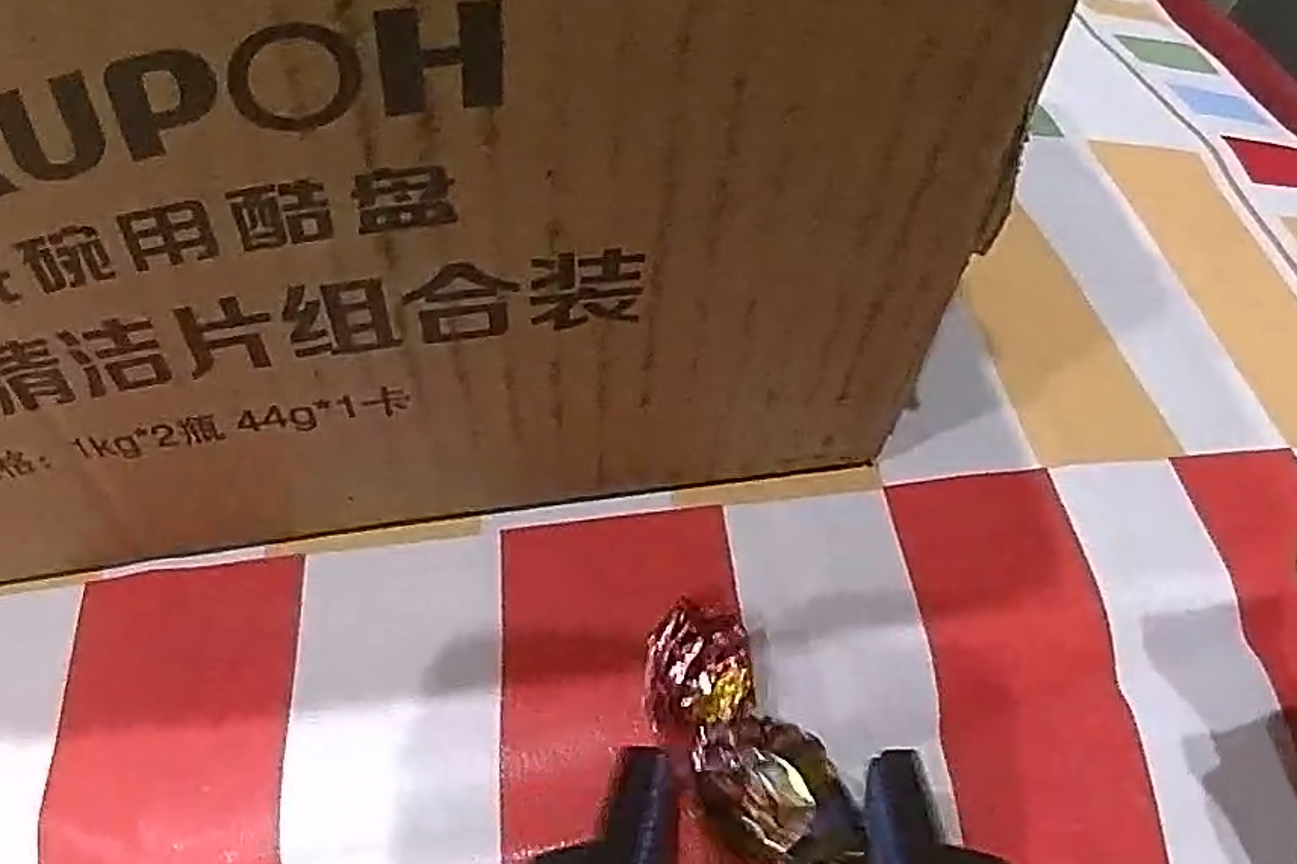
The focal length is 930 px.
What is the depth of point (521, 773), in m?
0.130
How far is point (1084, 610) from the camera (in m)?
0.159
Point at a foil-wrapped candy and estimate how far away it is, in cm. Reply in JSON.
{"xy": [774, 799], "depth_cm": 11.5}
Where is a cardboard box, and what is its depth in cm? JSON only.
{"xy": [211, 27], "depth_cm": 6.3}
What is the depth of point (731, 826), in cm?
11.7
